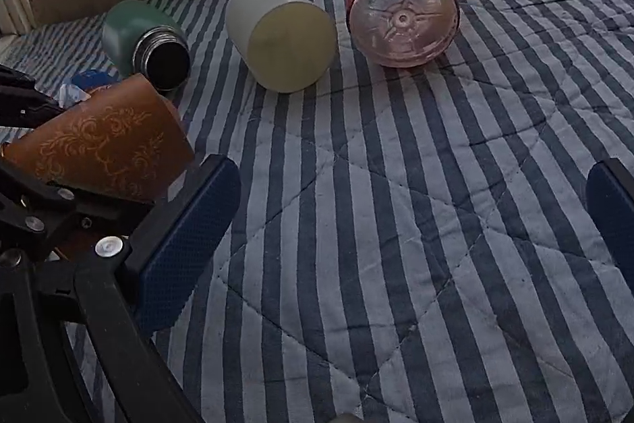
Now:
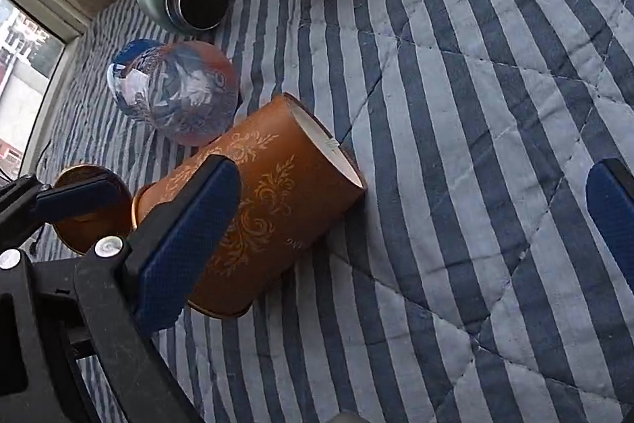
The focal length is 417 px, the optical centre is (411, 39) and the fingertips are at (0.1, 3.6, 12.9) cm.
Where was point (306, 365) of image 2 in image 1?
[202, 392]
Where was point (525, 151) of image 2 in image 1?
[424, 256]
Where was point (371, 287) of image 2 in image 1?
[278, 336]
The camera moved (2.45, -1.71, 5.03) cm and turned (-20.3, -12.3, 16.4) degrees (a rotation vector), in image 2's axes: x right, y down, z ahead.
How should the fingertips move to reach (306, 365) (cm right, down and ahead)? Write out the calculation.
In image 1: (202, 392)
Lens distortion: too large to triangulate
Depth ≈ 13.6 cm
Right of the camera ≈ -4.6 cm
Down from the camera ≈ 14.2 cm
Offset = (right, down, depth) - fingertips = (-4.6, 14.2, 13.6) - (0.1, 3.6, 12.9) = (-4.7, 10.6, 0.7) cm
Between the fingers? no
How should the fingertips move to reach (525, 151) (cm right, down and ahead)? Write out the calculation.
In image 1: (424, 256)
Lens distortion: too large to triangulate
Depth ≈ 15.2 cm
Right of the camera ≈ 4.4 cm
Down from the camera ≈ 4.3 cm
Offset = (right, down, depth) - fingertips = (4.4, 4.3, 15.2) - (0.1, 3.6, 12.9) = (4.3, 0.7, 2.3) cm
Between the fingers? no
